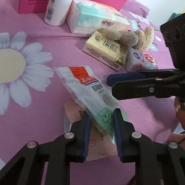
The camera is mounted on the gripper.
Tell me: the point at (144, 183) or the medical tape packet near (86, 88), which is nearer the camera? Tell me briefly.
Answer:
The point at (144, 183) is closer.
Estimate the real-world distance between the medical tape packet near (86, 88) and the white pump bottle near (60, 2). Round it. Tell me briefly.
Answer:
I'd say 0.16m.
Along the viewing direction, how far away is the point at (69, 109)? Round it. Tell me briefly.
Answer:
Somewhere near 0.13m.
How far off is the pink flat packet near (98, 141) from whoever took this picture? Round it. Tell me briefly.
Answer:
That's 0.11m.
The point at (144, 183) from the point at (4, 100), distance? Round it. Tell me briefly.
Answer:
About 0.15m apart.
